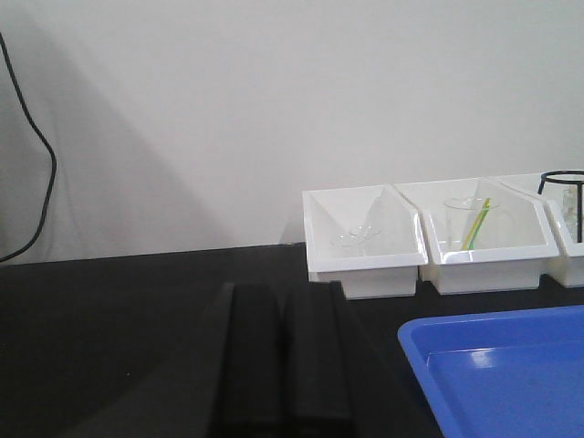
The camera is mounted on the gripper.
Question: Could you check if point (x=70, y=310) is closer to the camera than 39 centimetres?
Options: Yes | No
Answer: No

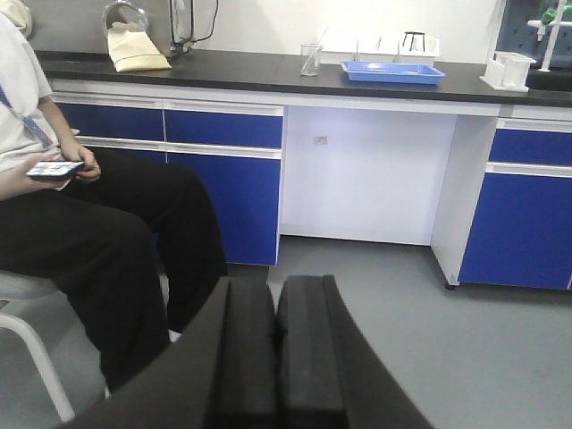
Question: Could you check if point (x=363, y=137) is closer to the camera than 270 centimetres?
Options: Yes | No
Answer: Yes

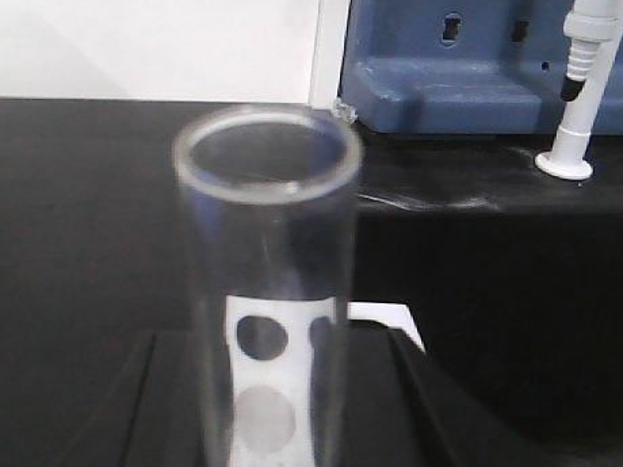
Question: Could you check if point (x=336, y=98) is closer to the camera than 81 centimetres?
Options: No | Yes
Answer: Yes

